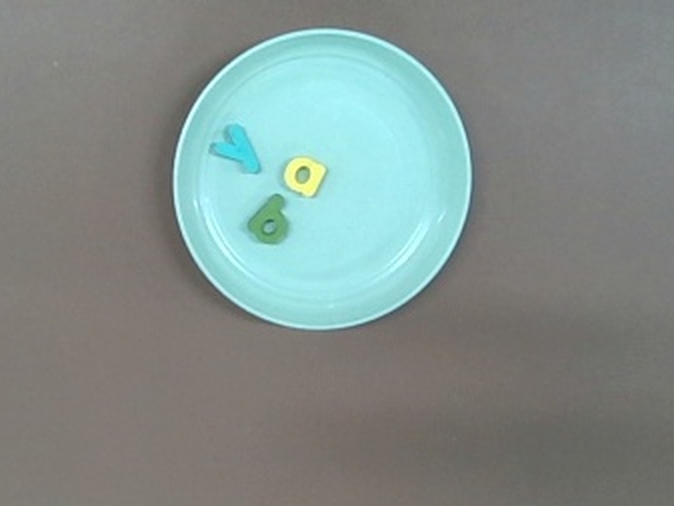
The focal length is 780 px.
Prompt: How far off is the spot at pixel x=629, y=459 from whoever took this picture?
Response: 61.1cm.

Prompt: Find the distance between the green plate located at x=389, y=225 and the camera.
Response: 55.2cm.

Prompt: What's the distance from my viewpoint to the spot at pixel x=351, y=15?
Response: 52.9cm.

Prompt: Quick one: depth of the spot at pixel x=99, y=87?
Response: 51.6cm.

